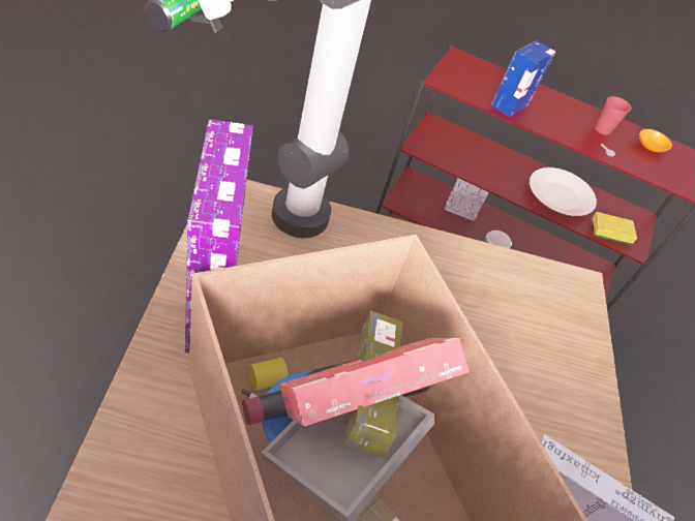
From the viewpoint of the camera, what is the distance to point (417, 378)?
67.2cm

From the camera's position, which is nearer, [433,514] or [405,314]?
[433,514]

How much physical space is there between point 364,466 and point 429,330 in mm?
242

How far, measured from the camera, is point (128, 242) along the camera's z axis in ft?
6.887

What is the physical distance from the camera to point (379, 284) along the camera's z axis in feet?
2.952

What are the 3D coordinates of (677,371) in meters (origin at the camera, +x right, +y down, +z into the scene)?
(1.127, 0.380, 2.235)

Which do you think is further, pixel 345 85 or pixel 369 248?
pixel 345 85

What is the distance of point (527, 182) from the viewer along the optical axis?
1953 millimetres

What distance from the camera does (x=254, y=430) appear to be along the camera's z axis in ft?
2.789

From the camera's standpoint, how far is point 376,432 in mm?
634

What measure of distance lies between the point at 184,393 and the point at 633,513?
594 mm

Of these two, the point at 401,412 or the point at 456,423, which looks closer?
the point at 401,412

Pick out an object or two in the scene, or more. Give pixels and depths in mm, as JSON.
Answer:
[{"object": "cylinder", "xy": [267, 373], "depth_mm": 870}, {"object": "tray", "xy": [341, 463], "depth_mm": 662}, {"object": "box", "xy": [217, 204], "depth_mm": 723}]

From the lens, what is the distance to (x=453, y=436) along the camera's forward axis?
83.6cm

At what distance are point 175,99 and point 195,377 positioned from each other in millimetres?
2048

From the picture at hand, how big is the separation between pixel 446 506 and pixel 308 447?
0.264m

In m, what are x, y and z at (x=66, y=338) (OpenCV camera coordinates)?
(-0.829, 0.231, 1.823)

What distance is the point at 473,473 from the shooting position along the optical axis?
0.807m
